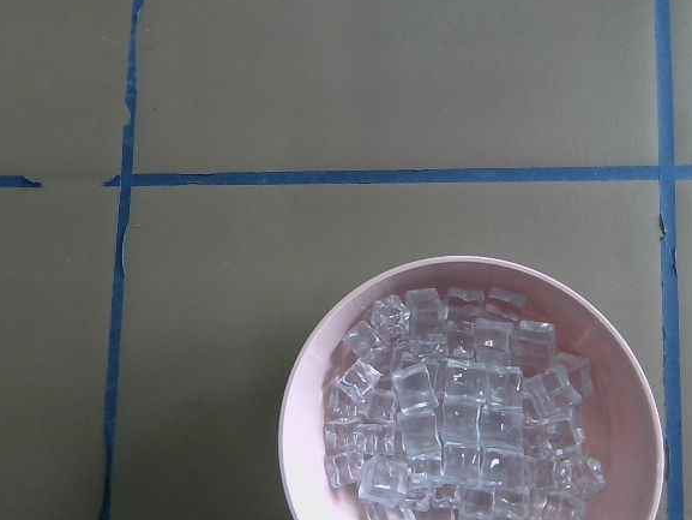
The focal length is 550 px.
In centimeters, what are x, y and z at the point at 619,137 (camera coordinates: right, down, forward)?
(19.3, -8.6, 38.5)

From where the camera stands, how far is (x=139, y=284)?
0.440 metres

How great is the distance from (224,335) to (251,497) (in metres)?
0.120

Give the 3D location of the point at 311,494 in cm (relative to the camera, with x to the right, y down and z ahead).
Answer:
(-2.0, 13.7, 32.9)

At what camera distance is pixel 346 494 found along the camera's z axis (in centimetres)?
35.2

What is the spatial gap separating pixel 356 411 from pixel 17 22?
433 mm

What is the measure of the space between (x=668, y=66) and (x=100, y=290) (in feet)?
1.496

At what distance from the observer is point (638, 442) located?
0.975 ft

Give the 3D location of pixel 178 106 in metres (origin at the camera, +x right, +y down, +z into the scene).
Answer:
(-0.134, -0.123, 0.445)

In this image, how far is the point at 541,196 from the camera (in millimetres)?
391

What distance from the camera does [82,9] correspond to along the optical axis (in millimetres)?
466

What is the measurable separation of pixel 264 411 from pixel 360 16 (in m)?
0.308

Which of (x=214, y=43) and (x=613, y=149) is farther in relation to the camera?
(x=214, y=43)

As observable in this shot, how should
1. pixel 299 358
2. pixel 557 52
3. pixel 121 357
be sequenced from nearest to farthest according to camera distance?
pixel 299 358 → pixel 557 52 → pixel 121 357

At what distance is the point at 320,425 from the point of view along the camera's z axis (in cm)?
35.7

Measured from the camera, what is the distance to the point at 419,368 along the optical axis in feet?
1.133

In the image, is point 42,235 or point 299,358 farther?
point 42,235

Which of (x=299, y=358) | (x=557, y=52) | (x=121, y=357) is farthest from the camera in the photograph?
(x=121, y=357)

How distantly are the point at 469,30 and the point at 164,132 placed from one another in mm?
249

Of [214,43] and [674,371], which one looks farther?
[214,43]

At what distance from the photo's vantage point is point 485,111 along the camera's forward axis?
0.403 meters

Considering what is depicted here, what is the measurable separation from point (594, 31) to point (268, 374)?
1.134 ft

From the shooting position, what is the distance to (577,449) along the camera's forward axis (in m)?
0.331
